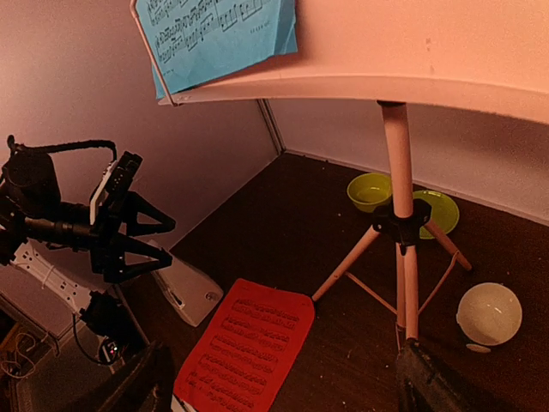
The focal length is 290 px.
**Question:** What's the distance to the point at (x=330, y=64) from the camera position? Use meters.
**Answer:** around 0.152 meters

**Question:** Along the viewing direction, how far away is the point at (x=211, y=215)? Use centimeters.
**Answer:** around 86.8 centimeters

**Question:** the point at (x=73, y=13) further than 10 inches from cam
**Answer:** yep

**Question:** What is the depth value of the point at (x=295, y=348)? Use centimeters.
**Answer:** around 47.7 centimeters

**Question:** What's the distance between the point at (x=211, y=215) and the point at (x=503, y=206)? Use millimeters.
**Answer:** around 800 millimeters

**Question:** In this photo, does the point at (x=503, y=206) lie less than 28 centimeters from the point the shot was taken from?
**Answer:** nope

